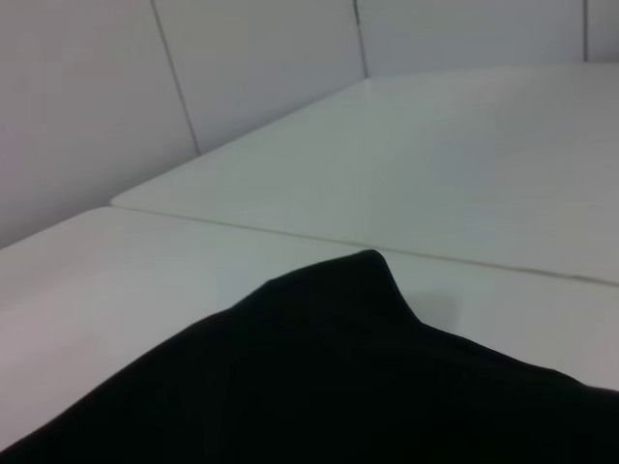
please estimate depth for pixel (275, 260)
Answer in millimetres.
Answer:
492 mm
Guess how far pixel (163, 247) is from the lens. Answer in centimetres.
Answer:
57.8 cm
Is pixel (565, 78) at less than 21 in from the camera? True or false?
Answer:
false
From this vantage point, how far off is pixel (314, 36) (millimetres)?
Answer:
1014 mm
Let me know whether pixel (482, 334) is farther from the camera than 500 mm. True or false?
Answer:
false
